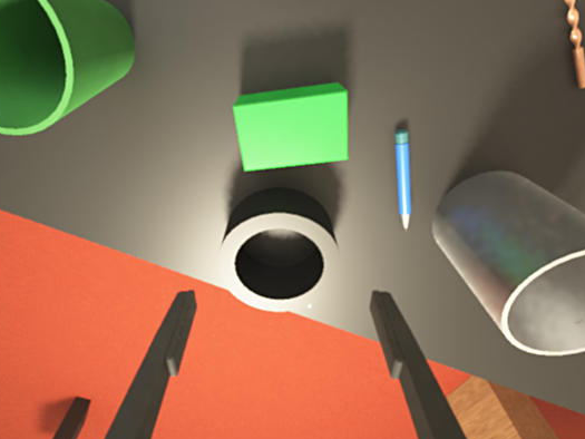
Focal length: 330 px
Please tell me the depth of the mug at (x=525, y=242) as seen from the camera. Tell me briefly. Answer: The mug at (x=525, y=242) is at a depth of 221 mm.
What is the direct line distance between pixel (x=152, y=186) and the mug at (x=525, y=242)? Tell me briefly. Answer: The distance of pixel (x=152, y=186) from the mug at (x=525, y=242) is about 286 mm.
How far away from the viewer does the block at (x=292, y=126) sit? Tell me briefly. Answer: Measured from the camera, the block at (x=292, y=126) is 226 mm away.
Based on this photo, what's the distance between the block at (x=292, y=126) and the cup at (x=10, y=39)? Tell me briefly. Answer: The Euclidean distance from the block at (x=292, y=126) to the cup at (x=10, y=39) measures 182 mm.
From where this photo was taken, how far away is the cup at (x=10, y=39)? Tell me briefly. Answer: The depth of the cup at (x=10, y=39) is 186 mm.
